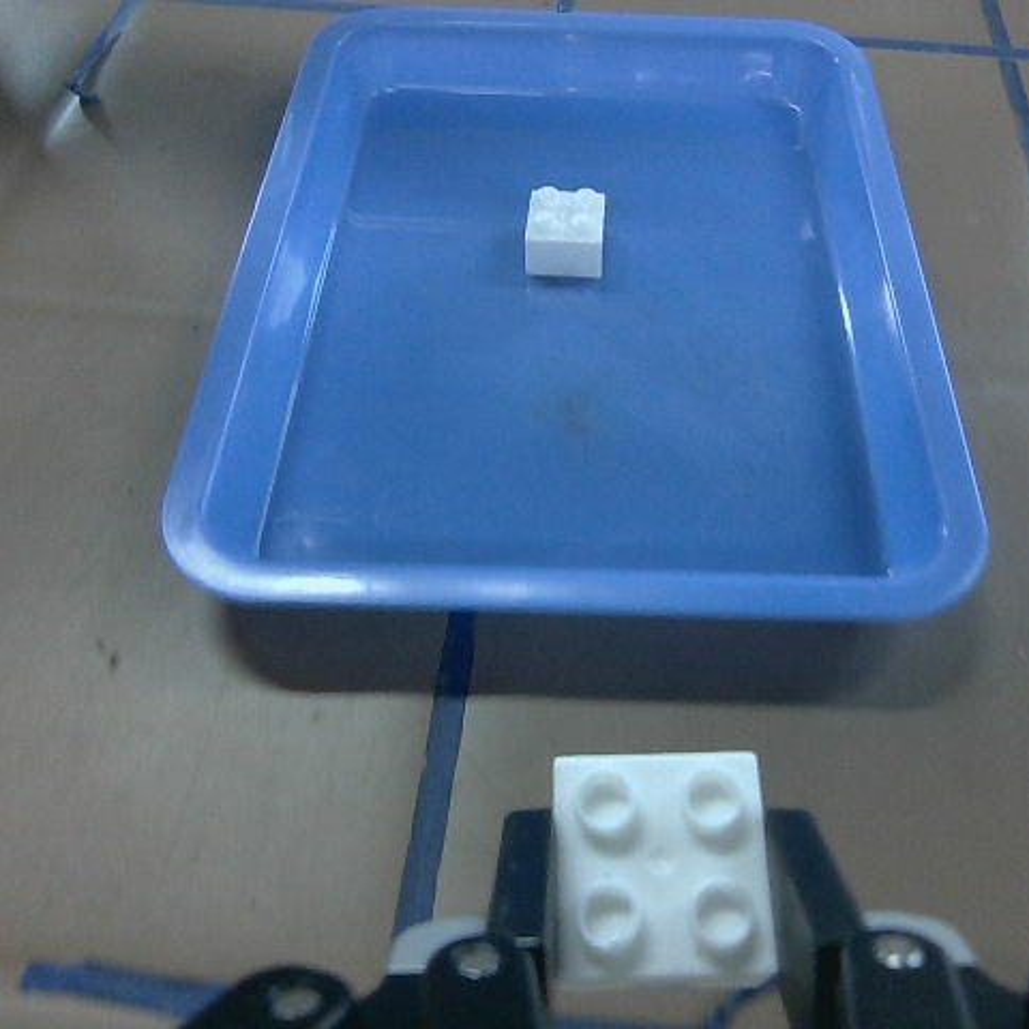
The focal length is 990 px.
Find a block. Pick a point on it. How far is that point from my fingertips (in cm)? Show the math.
Where the fingertips would meet: pixel (660, 880), depth ≈ 16.0 cm
Block: pixel (659, 845), depth ≈ 14.5 cm
Ahead = object depth - fingertip depth = 14.5 - 16.0 = -1.5 cm
Right of the fingertips ≈ -0.1 cm
Down from the fingertips ≈ -1.1 cm
Straight-line distance = √(ahead² + right² + down²) = √((-1.5)² + (-0.1)² + (-1.1)²) = 1.9 cm
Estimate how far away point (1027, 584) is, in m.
0.339
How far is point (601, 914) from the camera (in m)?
0.138
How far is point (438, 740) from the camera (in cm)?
30.2
